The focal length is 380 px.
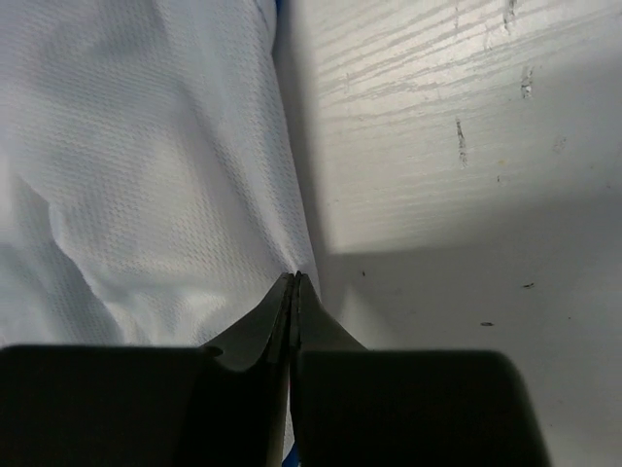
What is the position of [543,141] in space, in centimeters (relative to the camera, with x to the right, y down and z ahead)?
(7.2, -3.0, 11.7)

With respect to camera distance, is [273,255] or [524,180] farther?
[273,255]

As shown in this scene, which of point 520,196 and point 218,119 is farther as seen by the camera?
point 218,119

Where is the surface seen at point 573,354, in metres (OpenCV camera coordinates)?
(0.094, 0.041, 0.134)

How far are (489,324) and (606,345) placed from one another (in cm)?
3.7

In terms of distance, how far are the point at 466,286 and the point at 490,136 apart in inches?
2.18

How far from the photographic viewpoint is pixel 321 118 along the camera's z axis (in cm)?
14.8

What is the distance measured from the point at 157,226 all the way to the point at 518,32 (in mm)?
146

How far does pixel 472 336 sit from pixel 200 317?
11.8cm

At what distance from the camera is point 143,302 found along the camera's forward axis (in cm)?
18.2

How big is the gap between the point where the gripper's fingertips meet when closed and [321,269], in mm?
26

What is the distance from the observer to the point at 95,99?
0.152 metres

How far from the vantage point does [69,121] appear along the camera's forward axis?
150 millimetres

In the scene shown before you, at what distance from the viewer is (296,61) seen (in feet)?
0.474

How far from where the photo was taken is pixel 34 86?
147mm

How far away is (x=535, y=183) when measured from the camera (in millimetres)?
122

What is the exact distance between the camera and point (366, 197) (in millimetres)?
150

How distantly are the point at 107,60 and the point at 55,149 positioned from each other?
0.135 feet

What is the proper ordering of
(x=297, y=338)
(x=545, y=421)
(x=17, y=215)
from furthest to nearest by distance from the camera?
(x=17, y=215)
(x=545, y=421)
(x=297, y=338)

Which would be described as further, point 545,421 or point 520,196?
point 545,421

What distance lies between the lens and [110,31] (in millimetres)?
149

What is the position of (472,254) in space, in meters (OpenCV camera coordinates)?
(0.059, 0.005, 0.139)

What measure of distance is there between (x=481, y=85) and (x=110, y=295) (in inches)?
7.02

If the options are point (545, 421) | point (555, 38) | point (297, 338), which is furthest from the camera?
point (545, 421)

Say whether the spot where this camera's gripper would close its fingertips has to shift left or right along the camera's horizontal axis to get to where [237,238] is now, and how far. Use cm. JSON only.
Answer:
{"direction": "left", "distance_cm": 2.5}

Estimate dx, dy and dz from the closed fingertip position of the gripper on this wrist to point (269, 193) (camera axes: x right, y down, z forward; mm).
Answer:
(-11, -35, 5)

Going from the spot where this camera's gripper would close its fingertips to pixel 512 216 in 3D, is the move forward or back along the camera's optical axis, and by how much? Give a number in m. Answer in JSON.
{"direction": "back", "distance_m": 0.021}
